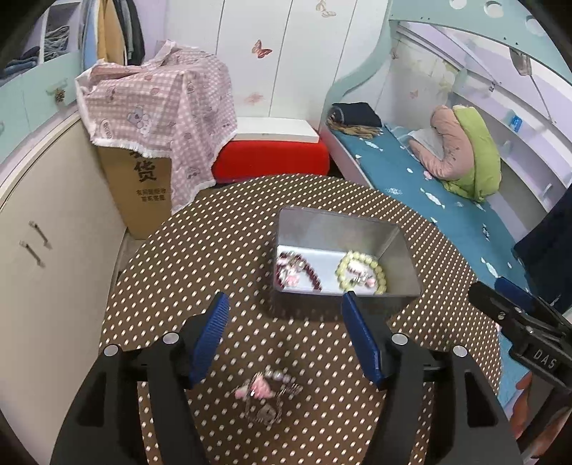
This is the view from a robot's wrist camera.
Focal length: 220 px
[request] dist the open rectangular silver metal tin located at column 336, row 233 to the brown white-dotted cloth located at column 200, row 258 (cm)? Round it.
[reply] 17 centimetres.
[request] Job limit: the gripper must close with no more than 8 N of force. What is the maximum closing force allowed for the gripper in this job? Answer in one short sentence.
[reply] The maximum closing force allowed is 8 N.
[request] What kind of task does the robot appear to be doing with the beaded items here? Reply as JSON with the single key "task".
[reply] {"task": "gathering beaded items into an open container"}
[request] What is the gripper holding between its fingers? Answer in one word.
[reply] Nothing
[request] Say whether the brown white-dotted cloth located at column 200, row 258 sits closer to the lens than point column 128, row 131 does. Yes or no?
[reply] Yes.
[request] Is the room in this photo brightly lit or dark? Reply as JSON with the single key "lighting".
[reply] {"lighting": "bright"}
